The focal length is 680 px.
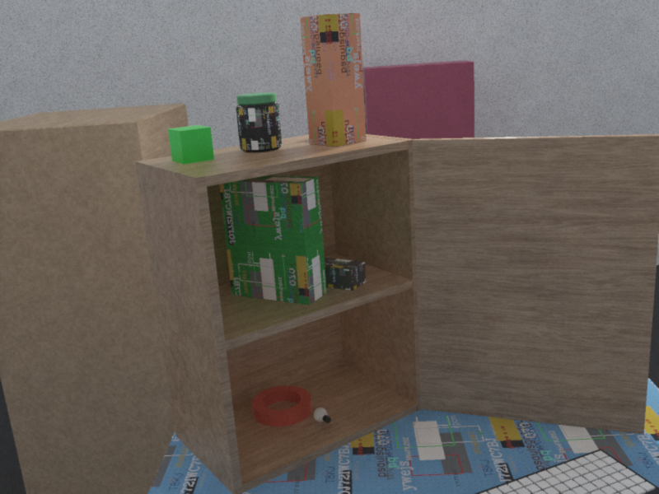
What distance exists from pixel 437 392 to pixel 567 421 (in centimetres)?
23.7

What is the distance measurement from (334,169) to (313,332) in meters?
0.347

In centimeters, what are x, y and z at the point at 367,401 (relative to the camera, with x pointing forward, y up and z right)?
(134.7, -30.5, 7.6)

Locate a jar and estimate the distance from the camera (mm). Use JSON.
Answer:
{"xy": [259, 123], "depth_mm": 1138}

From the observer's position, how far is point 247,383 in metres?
1.372

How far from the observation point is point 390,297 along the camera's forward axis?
1.318m

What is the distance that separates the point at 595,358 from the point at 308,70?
704mm

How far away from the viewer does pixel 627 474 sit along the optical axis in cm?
107.1

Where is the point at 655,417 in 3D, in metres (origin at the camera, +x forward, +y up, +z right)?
(1.253, -0.312, 0.597)

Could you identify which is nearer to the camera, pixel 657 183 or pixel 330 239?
pixel 657 183

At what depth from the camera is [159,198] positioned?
109.6 centimetres

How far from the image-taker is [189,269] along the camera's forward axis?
3.473ft

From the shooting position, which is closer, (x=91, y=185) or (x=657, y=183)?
(x=657, y=183)

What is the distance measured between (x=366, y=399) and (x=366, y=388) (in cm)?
4.7

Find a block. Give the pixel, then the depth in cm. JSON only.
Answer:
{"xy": [191, 144], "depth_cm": 109.0}

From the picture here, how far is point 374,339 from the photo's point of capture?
54.82 inches

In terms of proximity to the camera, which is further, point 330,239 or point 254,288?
point 330,239

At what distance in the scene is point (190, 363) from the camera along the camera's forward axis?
1.145 metres

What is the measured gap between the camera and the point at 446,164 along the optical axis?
1.173m

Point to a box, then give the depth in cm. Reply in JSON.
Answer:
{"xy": [274, 238], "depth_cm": 115.8}
